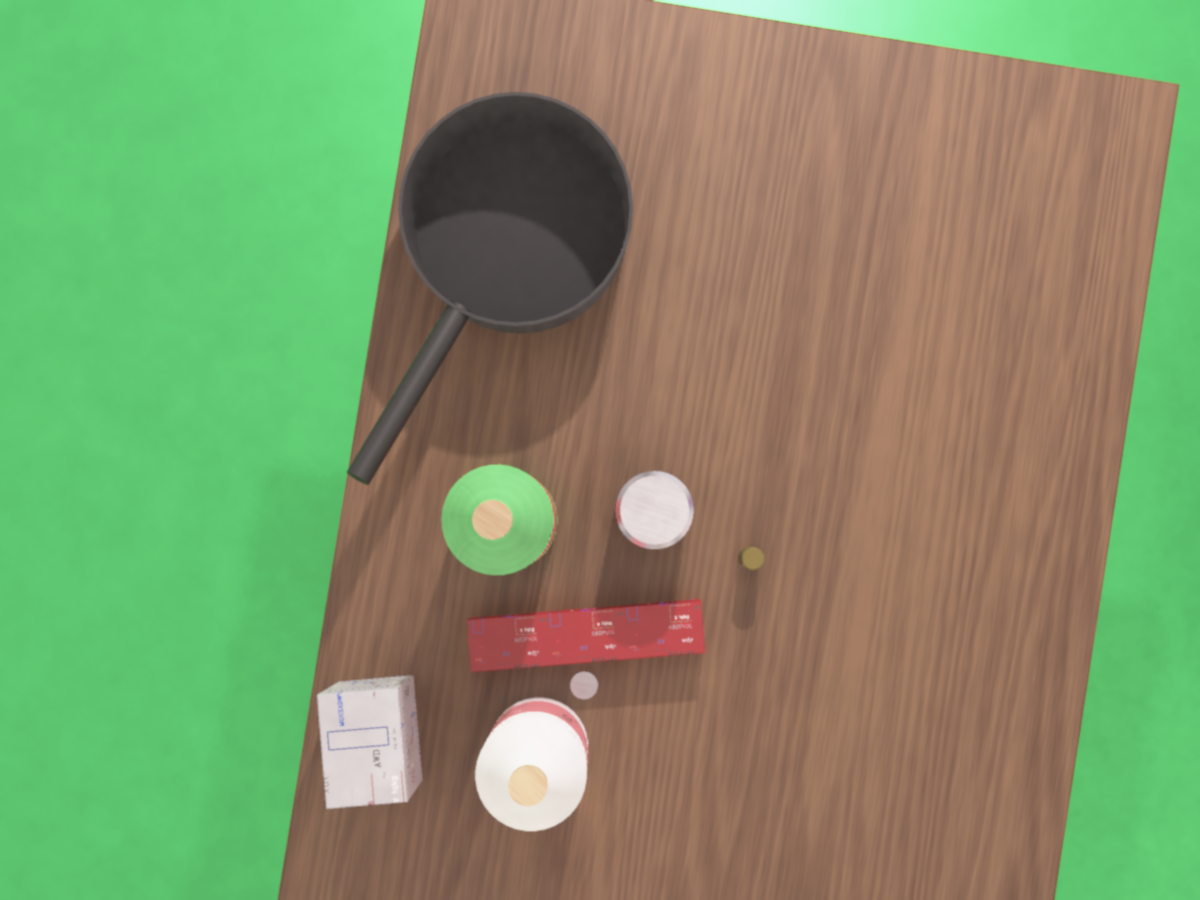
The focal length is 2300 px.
From where the picture was taken, the bottle seen at (498,520) is about 175 cm away.
For the spot at pixel (392,175) versus the coin seen at (584,685), closer to the camera is the coin seen at (584,685).
Between the spot at pixel (135,725) and the box seen at (369,741), the one lying at greater depth is the spot at pixel (135,725).
From where the picture was taken, the pot seen at (505,230) is about 206 cm away.
The depth of the spot at pixel (733,638) is 206 cm.
A straight line from the pot seen at (505,230) to the coin seen at (584,685) would be 41 cm long.
The spot at pixel (731,43) has a depth from the camera of 207 cm.
